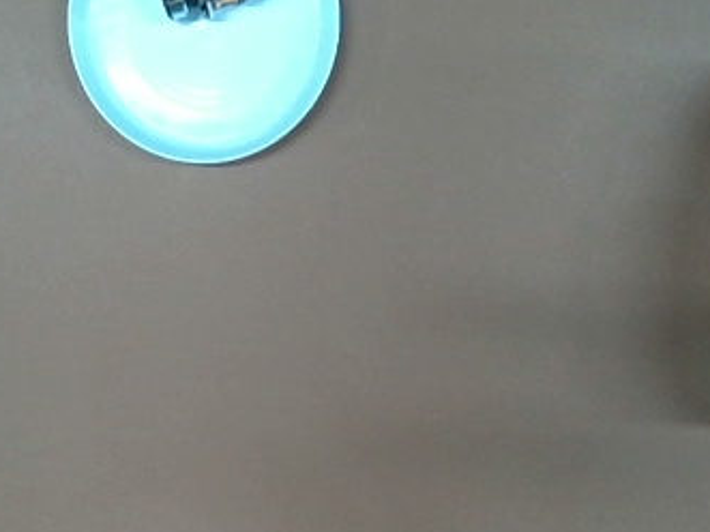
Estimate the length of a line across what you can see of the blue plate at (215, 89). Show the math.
Real size: about 18.4 cm
Edge pixels: (69, 19), (339, 19)
Size in pixels = 339 - 69 = 270 px
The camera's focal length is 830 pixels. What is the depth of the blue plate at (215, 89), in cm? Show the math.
Depth = focal length * real size / size in pixels = 830 * 18.4 / 270 = 56.6 cm
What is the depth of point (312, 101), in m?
0.568
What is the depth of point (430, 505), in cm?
63.8
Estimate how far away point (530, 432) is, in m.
0.622
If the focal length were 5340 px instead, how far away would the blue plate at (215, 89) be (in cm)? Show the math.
Depth = focal length * real size / size in pixels = 5340 * 18.4 / 270 = 363.9 cm
